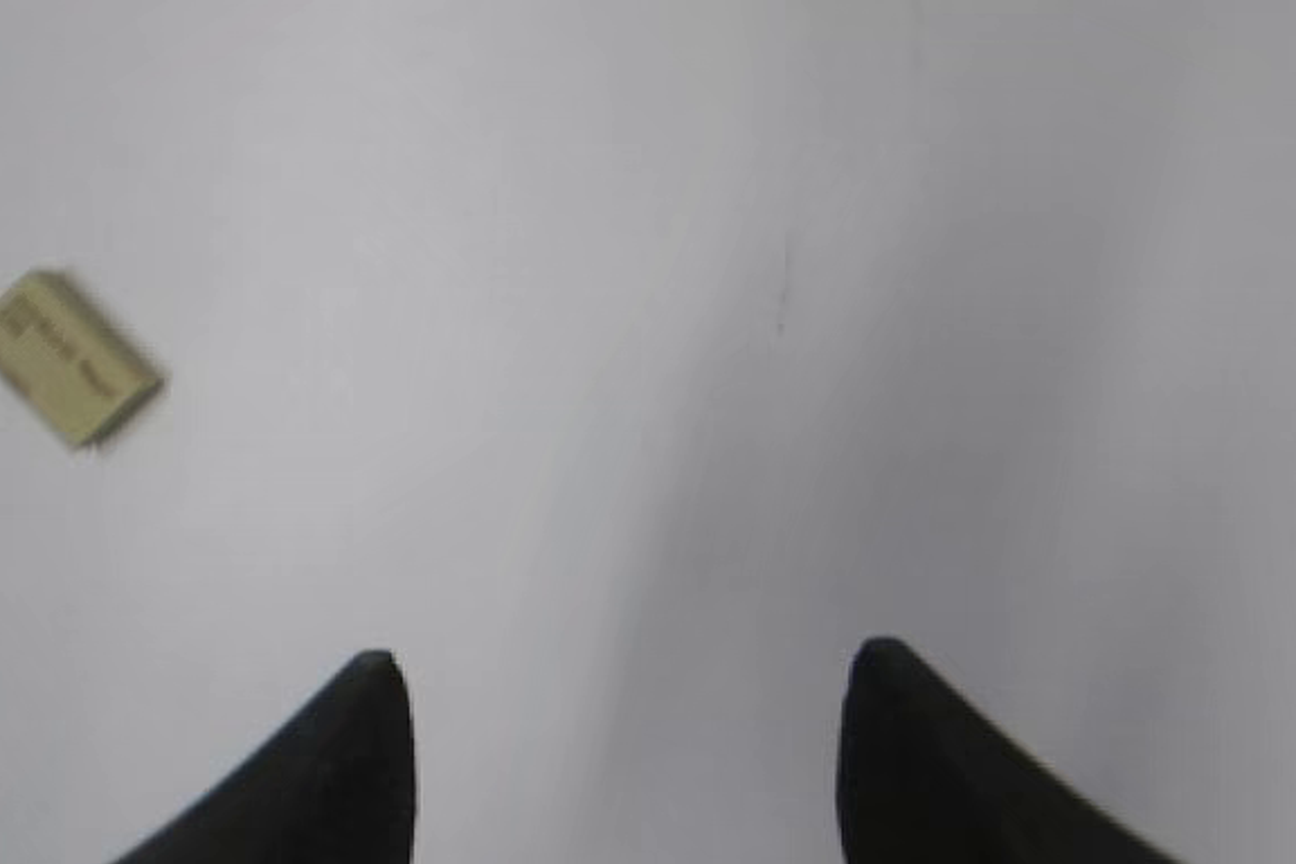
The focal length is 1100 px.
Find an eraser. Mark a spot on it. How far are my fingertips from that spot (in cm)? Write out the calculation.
Where the fingertips would meet: at (635, 731), depth: about 12.1 cm
Eraser: at (66, 361), depth: about 22.7 cm
Forward = object depth - fingertip depth = 22.7 - 12.1 = 10.6 cm
Right of the fingertips: about -11.7 cm
Down from the fingertips: about -5.4 cm
Distance = sqrt(forward^2 + right^2 + down^2) = sqrt(10.6^2 + (-11.7)^2 + (-5.4)^2) = 16.7 cm
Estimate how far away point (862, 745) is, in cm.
11.2
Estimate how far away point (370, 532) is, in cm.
24.8
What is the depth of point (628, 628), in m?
0.26
